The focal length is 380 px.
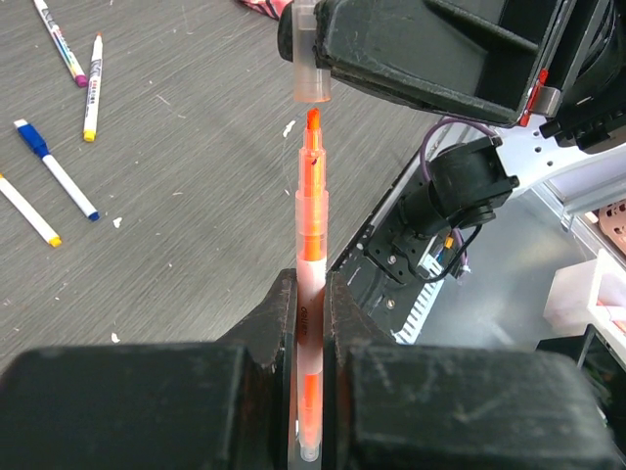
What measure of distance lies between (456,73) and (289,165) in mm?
355

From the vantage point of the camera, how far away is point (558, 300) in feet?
1.878

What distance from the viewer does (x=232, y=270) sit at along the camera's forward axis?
393 mm

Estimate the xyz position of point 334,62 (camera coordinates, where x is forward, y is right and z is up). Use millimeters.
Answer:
(94, 5, 43)

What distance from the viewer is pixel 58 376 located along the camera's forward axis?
0.033m

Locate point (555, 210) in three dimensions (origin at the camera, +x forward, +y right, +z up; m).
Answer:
(0.690, 0.440, 0.048)

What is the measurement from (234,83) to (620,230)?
735mm

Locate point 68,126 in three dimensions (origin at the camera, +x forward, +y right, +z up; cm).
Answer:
(36.8, -23.7, 10.7)

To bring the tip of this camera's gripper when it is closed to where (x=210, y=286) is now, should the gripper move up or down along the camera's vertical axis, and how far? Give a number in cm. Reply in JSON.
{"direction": "down", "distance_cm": 3.2}

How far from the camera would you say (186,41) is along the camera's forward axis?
1.516 ft

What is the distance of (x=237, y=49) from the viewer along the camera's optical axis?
0.494 m

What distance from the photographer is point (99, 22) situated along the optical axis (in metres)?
0.420

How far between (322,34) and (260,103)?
1.358 feet

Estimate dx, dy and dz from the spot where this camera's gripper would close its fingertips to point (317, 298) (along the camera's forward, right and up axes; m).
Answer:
(-0.024, 0.004, -0.003)

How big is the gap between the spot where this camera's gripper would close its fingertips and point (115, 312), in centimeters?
25.6

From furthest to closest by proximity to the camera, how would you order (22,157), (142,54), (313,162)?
(142,54), (22,157), (313,162)

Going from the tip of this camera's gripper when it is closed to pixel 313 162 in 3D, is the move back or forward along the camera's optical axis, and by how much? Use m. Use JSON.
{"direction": "back", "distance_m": 0.042}

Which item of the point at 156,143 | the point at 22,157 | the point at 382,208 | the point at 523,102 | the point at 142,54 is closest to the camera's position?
the point at 523,102

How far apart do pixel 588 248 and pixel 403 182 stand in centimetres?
42.1

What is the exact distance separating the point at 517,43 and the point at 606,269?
1.917 feet

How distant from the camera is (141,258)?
14.09 inches

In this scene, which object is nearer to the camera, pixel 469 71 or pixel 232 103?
pixel 469 71

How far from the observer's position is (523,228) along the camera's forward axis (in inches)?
24.85

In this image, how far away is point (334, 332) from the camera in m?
0.088

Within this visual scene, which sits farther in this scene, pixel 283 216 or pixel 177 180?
pixel 283 216

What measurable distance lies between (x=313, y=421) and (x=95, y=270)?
0.269 m

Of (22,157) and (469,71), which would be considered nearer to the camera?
(469,71)
